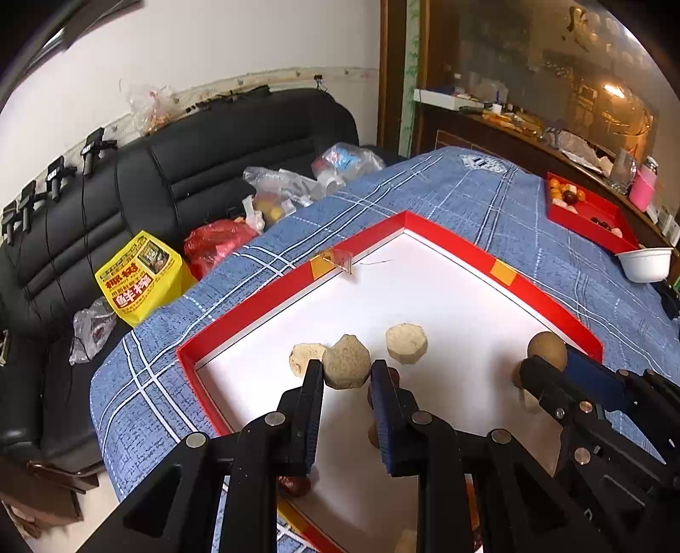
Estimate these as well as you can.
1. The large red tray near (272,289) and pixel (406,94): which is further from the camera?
pixel (406,94)
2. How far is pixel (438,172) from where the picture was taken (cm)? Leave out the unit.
41.6
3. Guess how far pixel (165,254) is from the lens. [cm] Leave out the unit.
56.1
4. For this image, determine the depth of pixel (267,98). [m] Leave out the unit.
0.812
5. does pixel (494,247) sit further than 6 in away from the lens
Yes.
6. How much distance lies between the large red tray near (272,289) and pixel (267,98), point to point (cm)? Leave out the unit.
107.0
